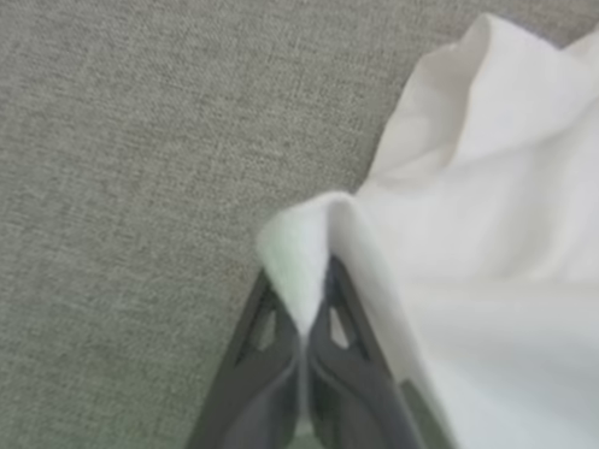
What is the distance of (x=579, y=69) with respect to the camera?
5.22 inches

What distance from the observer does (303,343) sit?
82 mm

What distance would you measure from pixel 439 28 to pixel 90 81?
84mm

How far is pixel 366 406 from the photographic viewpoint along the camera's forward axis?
7.1cm

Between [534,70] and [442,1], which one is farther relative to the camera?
[442,1]

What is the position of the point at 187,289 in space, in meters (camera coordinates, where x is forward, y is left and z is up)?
(0.118, 0.023, -0.013)

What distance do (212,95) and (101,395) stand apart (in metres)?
0.07

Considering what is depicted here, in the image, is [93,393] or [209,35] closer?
[93,393]

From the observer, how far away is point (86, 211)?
0.395 feet

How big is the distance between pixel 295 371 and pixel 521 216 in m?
0.07

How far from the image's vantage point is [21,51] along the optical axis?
0.430 ft

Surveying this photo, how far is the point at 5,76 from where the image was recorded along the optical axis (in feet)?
0.42

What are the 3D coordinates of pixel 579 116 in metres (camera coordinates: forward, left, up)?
(0.133, -0.063, 0.025)

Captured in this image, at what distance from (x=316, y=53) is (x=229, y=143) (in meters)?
0.03

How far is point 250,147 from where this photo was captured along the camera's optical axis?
5.09 inches

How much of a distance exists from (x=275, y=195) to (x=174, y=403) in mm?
47

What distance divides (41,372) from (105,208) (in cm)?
3.5

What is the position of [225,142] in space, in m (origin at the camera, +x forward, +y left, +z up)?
(0.129, 0.016, 0.018)

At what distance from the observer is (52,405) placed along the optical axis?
10.9cm

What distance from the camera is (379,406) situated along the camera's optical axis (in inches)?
2.81

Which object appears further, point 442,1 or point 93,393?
point 442,1
